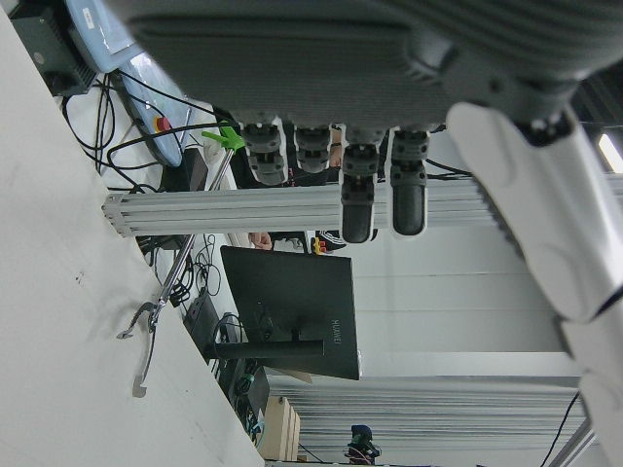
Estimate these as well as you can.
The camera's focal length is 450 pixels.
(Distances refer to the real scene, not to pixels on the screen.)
Q1. what is distance between pixel (498, 387) and pixel (184, 39)
Round it. Tell me briefly.
A1. Pixel (498, 387) and pixel (184, 39) sit about 2.55 m from each other.

Q2. Could you check which is nearer to the camera, pixel (498, 387) or pixel (167, 66)? Use a full sentence.
A2. Weighing pixel (498, 387) against pixel (167, 66) for camera distance, the nearer is pixel (167, 66).

Q3. Camera-to-pixel (307, 197) range? Round it. Tell me briefly.
A3. The camera sees pixel (307, 197) at a depth of 0.61 m.

